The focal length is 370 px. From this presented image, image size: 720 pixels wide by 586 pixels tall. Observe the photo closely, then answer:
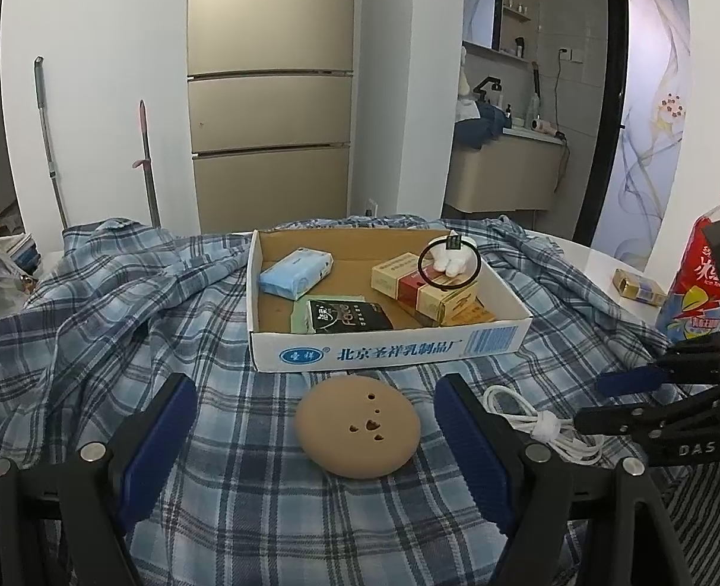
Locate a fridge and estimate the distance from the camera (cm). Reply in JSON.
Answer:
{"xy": [272, 57], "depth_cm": 90.5}

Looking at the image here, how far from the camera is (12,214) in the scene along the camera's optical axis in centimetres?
219.1

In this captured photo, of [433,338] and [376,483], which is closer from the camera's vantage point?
[376,483]

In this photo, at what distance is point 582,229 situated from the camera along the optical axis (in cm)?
187.0

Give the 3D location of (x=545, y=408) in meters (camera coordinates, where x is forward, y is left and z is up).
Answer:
(0.262, -0.155, -0.094)

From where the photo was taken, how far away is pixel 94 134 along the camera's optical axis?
1147 millimetres

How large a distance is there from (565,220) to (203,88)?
2.046 metres

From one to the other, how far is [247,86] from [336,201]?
1.649ft

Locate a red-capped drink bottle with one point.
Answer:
(702, 283)

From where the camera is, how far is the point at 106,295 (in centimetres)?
28.7

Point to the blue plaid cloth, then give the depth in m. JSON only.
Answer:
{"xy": [91, 295], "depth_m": 0.286}

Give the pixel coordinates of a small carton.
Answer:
(640,287)

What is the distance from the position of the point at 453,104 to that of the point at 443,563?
4.925 ft

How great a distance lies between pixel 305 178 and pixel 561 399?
1.065m

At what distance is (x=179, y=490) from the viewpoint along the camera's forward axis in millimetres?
164

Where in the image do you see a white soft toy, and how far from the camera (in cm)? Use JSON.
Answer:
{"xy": [450, 262], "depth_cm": 32.2}

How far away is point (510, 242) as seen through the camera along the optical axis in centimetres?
45.6

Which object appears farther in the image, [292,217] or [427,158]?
[427,158]

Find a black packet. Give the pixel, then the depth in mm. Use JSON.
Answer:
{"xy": [346, 317], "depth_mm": 283}

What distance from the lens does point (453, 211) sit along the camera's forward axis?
184.3 cm

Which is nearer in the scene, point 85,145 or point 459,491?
point 459,491

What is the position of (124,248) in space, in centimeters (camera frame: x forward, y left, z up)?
(37.5, 28.4, 5.2)

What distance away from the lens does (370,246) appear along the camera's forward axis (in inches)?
16.86
